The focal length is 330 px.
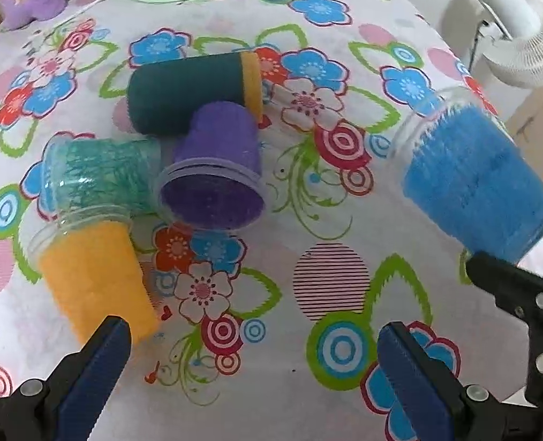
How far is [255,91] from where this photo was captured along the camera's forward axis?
24.0 cm

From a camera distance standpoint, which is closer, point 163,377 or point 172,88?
point 163,377

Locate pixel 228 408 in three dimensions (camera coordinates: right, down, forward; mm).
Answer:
(-27, 126, 194)

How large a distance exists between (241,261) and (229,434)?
0.12 m

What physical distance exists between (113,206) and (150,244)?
5.7 cm

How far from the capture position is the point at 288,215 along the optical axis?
253 mm

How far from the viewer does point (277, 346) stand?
214 mm

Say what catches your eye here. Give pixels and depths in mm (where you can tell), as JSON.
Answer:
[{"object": "blue cup", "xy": [473, 182], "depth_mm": 126}, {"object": "white fan", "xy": [526, 31]}]

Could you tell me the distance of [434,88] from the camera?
33.1 centimetres

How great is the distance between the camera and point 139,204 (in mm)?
207

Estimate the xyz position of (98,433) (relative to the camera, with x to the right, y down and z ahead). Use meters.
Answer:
(-0.122, 0.153, 0.175)

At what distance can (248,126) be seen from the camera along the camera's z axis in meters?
0.23

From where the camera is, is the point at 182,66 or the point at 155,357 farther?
the point at 182,66

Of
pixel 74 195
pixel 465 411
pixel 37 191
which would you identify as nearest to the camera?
pixel 465 411

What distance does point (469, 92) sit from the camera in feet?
1.11

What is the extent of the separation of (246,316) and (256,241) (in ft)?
0.18

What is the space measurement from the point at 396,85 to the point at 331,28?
0.12 meters

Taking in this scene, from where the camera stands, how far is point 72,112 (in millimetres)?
284
